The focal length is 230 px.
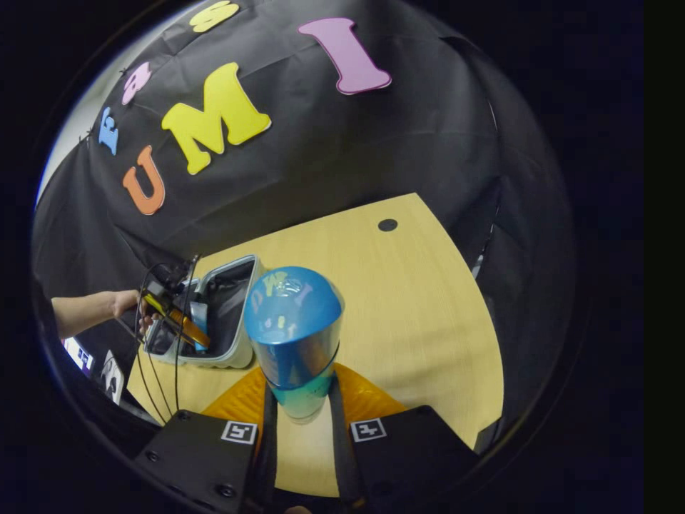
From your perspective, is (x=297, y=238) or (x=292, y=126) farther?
(x=297, y=238)

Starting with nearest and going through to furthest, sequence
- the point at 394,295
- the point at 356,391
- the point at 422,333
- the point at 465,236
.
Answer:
the point at 356,391 < the point at 422,333 < the point at 394,295 < the point at 465,236

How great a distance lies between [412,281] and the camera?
18.09 inches

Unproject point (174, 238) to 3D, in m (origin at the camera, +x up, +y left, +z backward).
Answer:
(0.104, 0.791, -0.849)

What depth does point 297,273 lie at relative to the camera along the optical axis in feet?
0.279

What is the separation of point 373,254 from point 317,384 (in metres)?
0.479

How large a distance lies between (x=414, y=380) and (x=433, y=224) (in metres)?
0.439

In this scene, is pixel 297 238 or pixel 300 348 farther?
pixel 297 238

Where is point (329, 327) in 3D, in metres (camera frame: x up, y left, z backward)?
(-0.028, 0.004, -0.075)

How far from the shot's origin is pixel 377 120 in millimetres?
522

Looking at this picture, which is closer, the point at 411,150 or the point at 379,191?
the point at 411,150

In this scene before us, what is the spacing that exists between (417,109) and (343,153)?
0.284m

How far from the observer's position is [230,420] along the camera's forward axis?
0.068 meters

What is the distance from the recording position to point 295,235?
0.745 m

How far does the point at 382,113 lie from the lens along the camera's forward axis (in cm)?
50.4

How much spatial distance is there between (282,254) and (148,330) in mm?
547

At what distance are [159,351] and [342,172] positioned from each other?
0.850 m

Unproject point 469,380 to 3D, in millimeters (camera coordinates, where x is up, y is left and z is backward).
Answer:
(-213, -210, -260)

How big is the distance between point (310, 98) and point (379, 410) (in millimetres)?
696

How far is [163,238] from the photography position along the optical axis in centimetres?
84.5

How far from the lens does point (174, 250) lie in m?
0.906

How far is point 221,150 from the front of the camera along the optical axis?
0.568m

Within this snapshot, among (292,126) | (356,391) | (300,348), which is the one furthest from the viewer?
(292,126)
